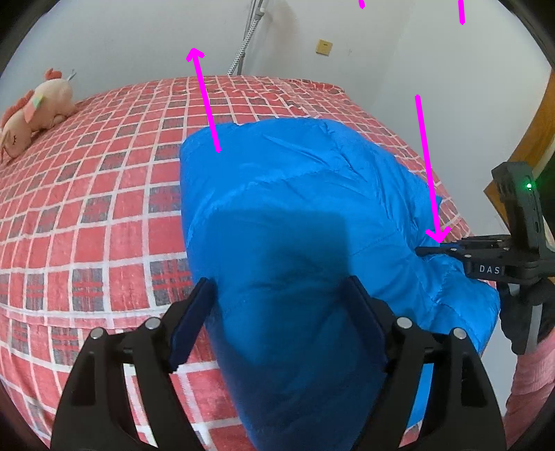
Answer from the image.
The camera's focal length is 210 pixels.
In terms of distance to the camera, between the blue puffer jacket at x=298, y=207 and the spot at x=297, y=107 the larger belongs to the spot at x=297, y=107.
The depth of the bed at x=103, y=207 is 18.9 centimetres.
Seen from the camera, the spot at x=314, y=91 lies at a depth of 62.8 centimetres.
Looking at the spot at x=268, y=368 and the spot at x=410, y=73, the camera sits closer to the spot at x=268, y=368.
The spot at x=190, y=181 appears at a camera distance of 16.4 centimetres.
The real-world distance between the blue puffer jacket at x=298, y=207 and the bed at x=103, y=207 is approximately 22.6 centimetres.
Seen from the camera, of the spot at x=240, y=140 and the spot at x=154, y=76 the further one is the spot at x=154, y=76.
